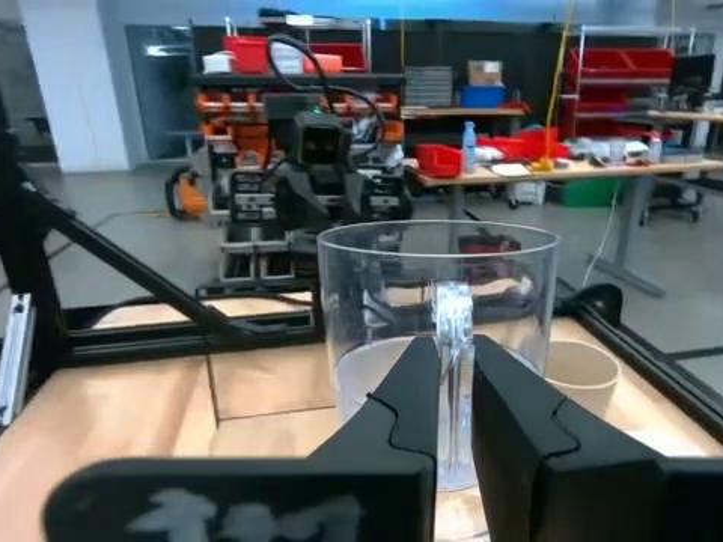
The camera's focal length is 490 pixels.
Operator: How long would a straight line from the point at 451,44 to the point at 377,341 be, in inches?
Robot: approx 195.5 inches
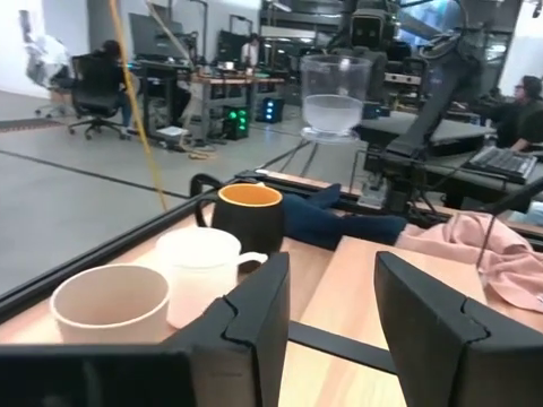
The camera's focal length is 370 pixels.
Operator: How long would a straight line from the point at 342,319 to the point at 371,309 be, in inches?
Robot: approx 1.7 inches
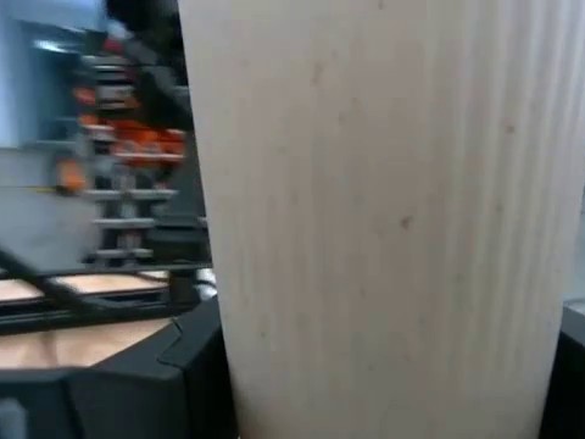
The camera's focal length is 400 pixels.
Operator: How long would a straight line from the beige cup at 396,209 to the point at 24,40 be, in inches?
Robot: approx 213.2 inches
